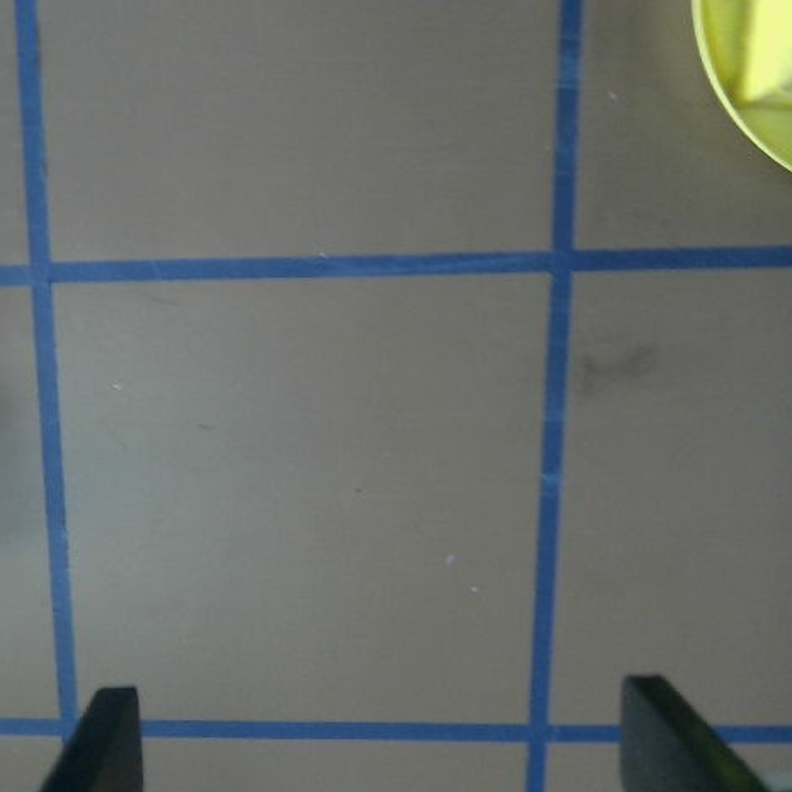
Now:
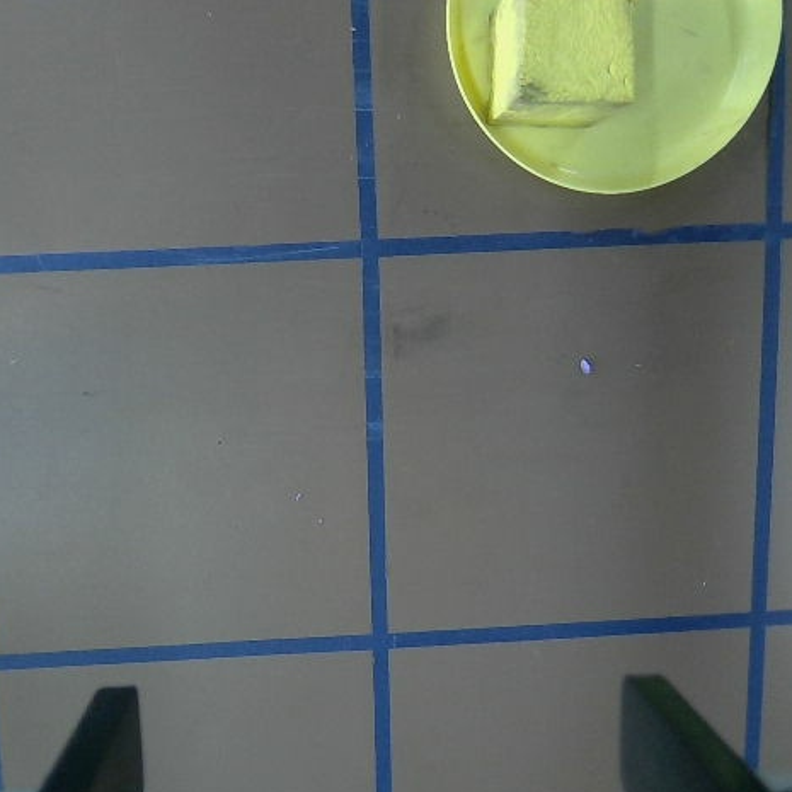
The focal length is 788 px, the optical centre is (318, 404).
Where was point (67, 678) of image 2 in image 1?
[162, 749]
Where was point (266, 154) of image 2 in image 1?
[438, 139]
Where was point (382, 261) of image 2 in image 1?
[576, 277]
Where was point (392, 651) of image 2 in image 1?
[551, 745]
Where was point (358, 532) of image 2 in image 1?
[522, 605]
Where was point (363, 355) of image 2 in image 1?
[544, 393]
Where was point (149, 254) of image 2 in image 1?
[286, 261]
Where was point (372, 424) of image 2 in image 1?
[547, 477]
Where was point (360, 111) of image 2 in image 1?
[562, 87]
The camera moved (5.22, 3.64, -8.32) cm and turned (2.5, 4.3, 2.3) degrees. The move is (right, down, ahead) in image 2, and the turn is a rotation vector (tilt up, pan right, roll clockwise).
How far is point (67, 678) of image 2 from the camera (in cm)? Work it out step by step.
Match in image 1: (162, 749)
Lens distortion: small
Corrected for the turn = (162, 749) rotated by (-2.5, -4.3, -2.3) degrees = (111, 805)
Parallax in y = 805 - 678 = 127 px
Pixels from centre = 805 - 404 = 401 px
Depth = (focal length × move down - pixels from centre × move ahead) / parallax = (788 × 3.64 - 401 × (-8.32)) / 127 = (2868.32 - (-3336.32)) / 127 = 6204.64 / 127 = 48.9 cm
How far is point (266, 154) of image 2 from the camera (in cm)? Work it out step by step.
Match in image 1: (438, 139)
Lens distortion: small
Corrected for the turn = (438, 139) rotated by (-2.5, -4.3, -2.3) degrees = (367, 175)
Parallax in x = 367 - 266 = 101 px
Pixels from centre = 367 - 318 = 49 px
Depth = (focal length × move right - pixels from centre × move ahead) / parallax = (788 × 5.22 - 49 × (-8.32)) / 101 = (4113.36 - (-407.68)) / 101 = 4521.04 / 101 = 44.8 cm
